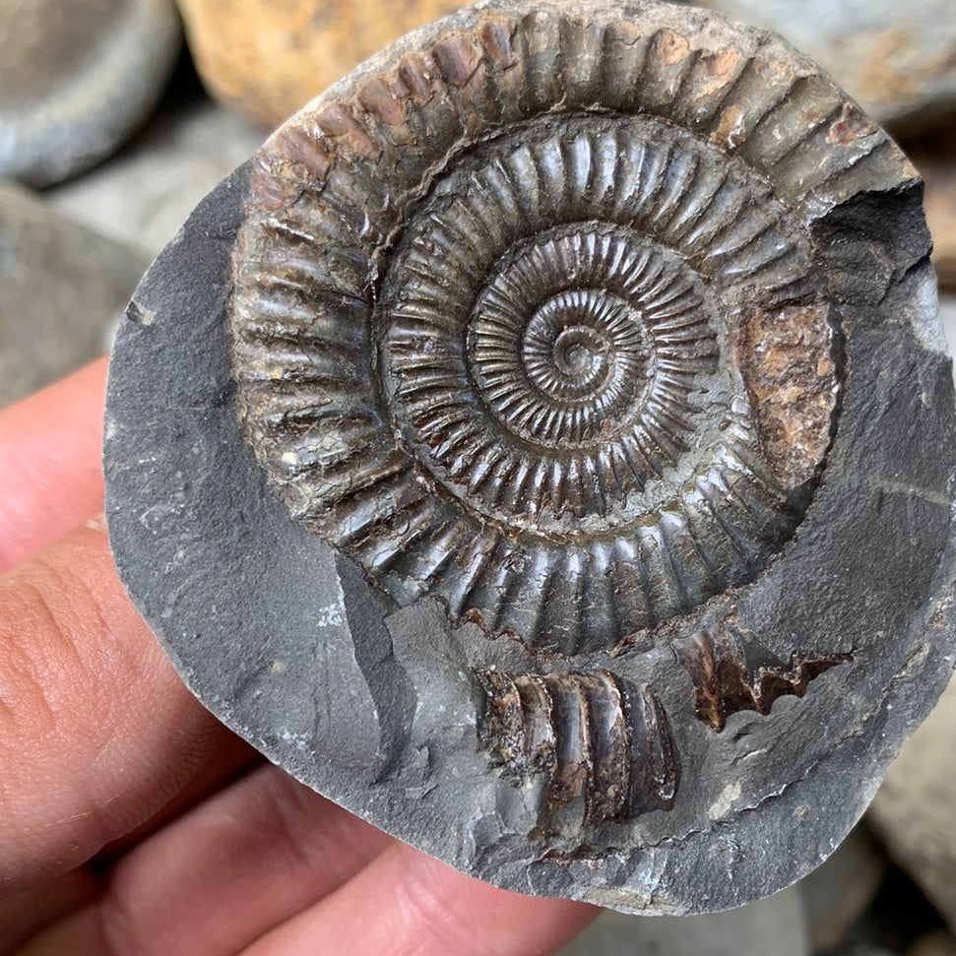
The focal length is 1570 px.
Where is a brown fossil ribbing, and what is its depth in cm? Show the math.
Position in the image: (581, 742)
Edge pixels: (477, 676), (677, 783)
Apparent size = √((677 - 477)² + (783 - 676)²) = 227 px
True size ≈ 2.1 cm
Distance = focal length × true size / apparent size = 1570 × 2.1 / 227 = 14.5 cm
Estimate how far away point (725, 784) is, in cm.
15.2
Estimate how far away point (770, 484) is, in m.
0.15
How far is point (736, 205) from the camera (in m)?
0.15
